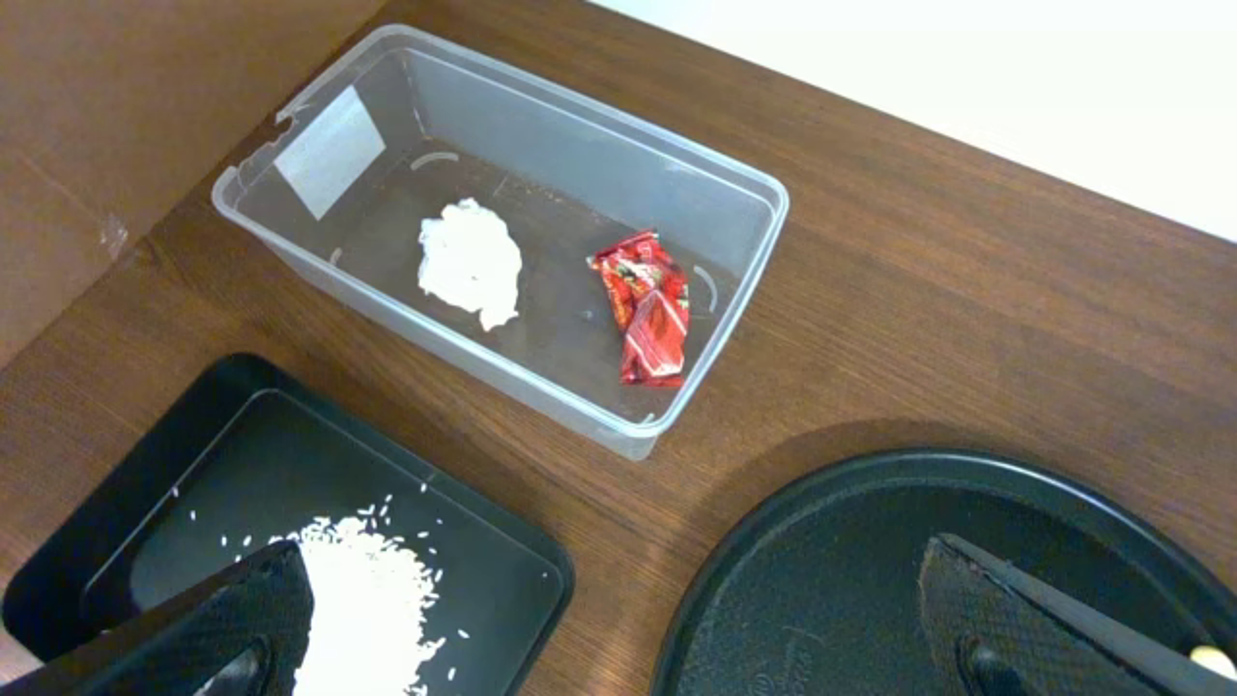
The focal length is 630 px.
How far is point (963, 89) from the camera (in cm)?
49.2
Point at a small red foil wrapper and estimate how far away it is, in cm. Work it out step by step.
Position in the image: (642, 273)
Edges: (628, 239), (670, 386)
Apparent size = sqrt((670 - 628)^2 + (386 - 239)^2) = 153 px
Actual size ≈ 10.9 cm
Depth = focal length * actual size / apparent size = 630 * 10.9 / 153 = 44.9 cm
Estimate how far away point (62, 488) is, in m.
0.398
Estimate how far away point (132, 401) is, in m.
0.424
